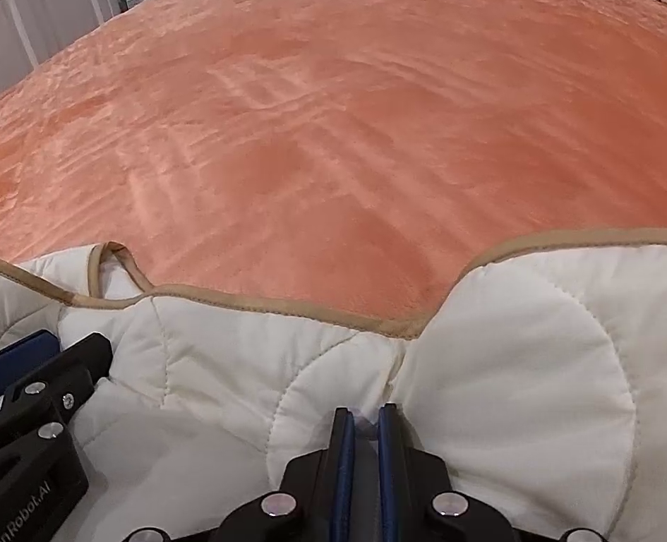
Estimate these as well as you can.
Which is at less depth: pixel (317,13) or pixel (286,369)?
pixel (286,369)
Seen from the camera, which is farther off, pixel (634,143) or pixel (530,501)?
pixel (634,143)
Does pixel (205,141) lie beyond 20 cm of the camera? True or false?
True.
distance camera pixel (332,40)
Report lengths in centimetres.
34.1
